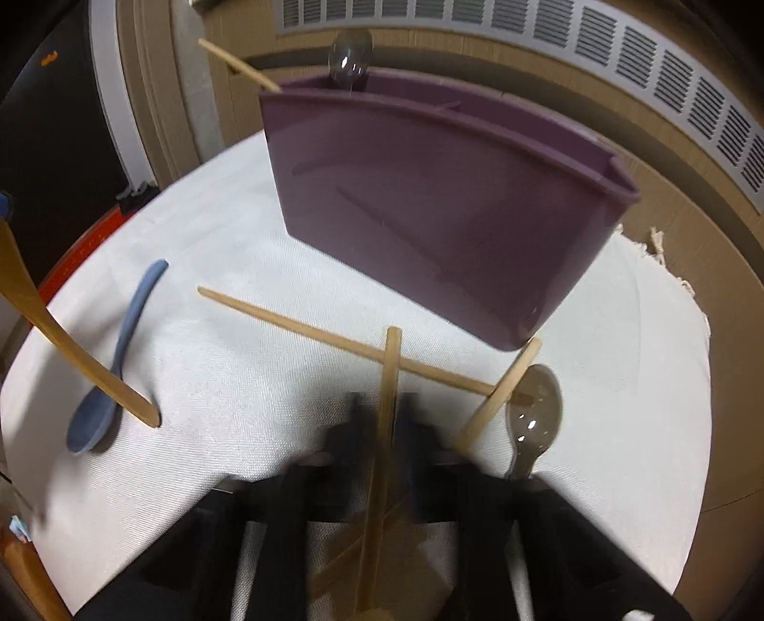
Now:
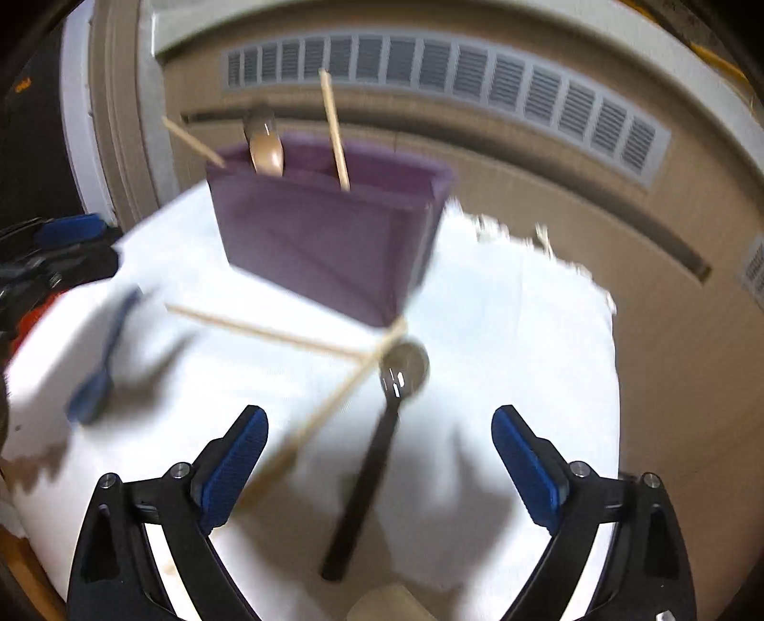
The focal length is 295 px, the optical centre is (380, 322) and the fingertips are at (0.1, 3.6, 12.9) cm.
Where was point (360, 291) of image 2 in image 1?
[482, 296]
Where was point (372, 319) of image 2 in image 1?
[495, 338]
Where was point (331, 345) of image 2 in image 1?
[436, 368]
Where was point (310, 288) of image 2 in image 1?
[405, 282]
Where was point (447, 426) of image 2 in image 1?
[576, 490]
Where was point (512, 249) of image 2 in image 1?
[626, 251]
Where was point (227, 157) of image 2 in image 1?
[290, 86]
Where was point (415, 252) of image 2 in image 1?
[588, 253]
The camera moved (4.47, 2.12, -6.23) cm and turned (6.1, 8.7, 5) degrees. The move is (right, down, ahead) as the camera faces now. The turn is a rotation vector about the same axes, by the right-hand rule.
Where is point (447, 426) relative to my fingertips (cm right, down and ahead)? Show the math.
In image 1: (576, 490)
Lens distortion: too large to triangulate
Depth by eye: about 17.4 cm
Right of the camera: about 4.2 cm
Down from the camera: about 6.5 cm
Offset = (right, down, depth) - fingertips = (4.2, 6.5, 17.4) - (0.1, 3.6, 12.9) = (4.1, 2.9, 4.5) cm
Between the fingers? no
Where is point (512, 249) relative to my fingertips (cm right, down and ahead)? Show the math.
In image 1: (626, 251)
Lens distortion: too large to triangulate
Depth by eye: about 29.8 cm
Right of the camera: about 14.6 cm
Down from the camera: about -8.2 cm
Offset = (right, down, depth) - fingertips = (14.6, -8.2, 29.8) - (0.1, 3.6, 12.9) = (14.5, -11.8, 16.9) cm
Between the fingers? no
